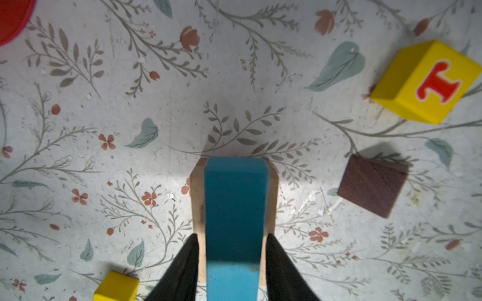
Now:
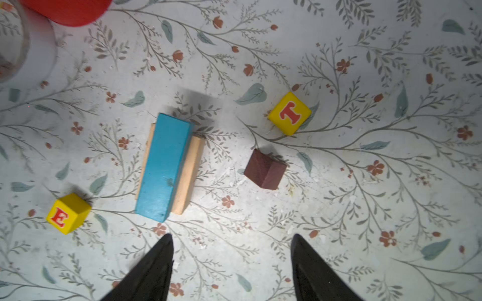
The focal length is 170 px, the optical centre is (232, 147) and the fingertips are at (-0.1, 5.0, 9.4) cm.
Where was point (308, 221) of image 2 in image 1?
[445, 231]
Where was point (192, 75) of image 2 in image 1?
[223, 65]
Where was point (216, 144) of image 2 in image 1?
[287, 164]
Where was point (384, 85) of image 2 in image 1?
out of view
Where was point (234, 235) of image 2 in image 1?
[333, 270]
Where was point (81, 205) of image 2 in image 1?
[127, 283]
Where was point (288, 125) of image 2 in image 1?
[431, 106]
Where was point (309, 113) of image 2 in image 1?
[477, 73]
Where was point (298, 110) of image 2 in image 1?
[456, 74]
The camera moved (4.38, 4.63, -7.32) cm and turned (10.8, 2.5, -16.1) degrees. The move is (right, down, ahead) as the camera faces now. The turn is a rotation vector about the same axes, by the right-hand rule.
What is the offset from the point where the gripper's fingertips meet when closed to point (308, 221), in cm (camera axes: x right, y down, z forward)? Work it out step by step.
Match in image 1: (445, 231)
Lens distortion: small
With the camera's turn undone = (445, 231) rotated by (-10.8, -2.5, 16.1) degrees = (419, 333)
Parallax in y = 333 − 221 = 112 px
Pixels from centre = 333 − 147 = 186 px
Depth = (focal length × move down − pixels from centre × move ahead) / parallax = (170 × 4.63 − 186 × (-7.32)) / 112 = (787.1 − (-1361.52)) / 112 = 2148.62 / 112 = 19.2 cm
Right of the camera ≈ 8.7 cm
Down from the camera ≈ 7.8 cm
Offset = (right, down, depth) − fingertips = (8.7, 7.8, 19.2) − (-0.1, 5.0, 9.4) = (8.8, 2.8, 9.8) cm
Would the fingertips close on that exact spot? no
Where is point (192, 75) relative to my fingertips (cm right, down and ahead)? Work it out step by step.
Match in image 1: (223, 65)
Lens distortion: small
With the camera's turn undone = (223, 65) rotated by (-10.8, -2.5, 16.1) degrees = (234, 101)
Parallax in x = 234 − 192 = 42 px
Pixels from centre = 234 − 232 = 2 px
Depth = (focal length × move right − pixels from centre × move ahead) / parallax = (170 × 4.38 − 2 × (-7.32)) / 42 = (744.6 − (-14.64)) / 42 = 759.24 / 42 = 18.1 cm
Right of the camera ≈ -4.3 cm
Down from the camera ≈ -7.3 cm
Offset = (right, down, depth) − fingertips = (-4.3, -7.3, 18.1) − (-0.1, 5.0, 9.4) = (-4.2, -12.3, 8.7) cm
Would the fingertips close on that exact spot? no
